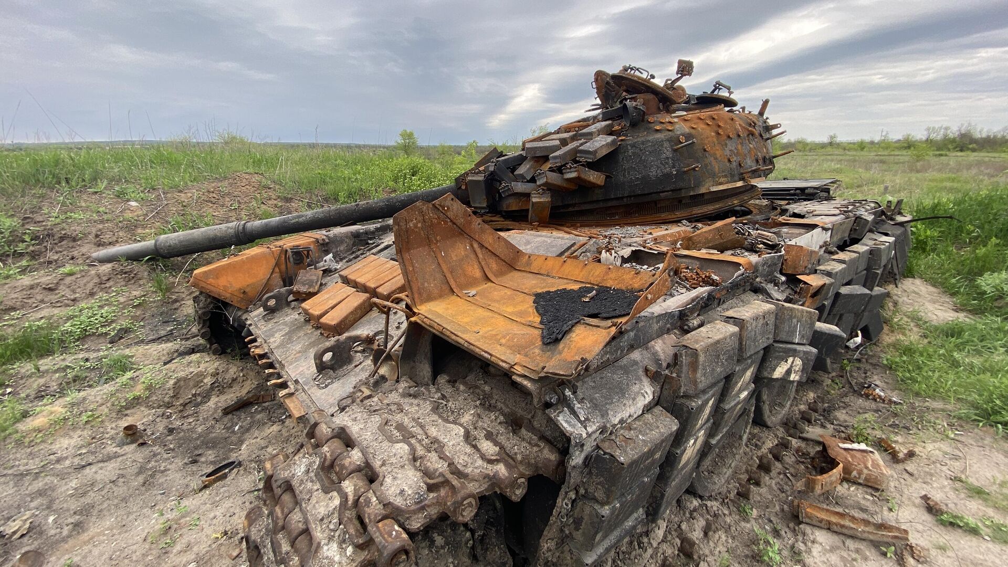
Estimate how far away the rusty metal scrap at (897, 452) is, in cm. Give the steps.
Endpoints: (876, 441), (915, 456)
Physical span ≈ 32.4 cm
Span in pixels = √((915 - 876)² + (456 - 441)²) = 42 px
Focal length ≈ 460 px
Depth = focal length × physical span / span in pixels = 460 × 32.4 / 42 = 354.9 cm
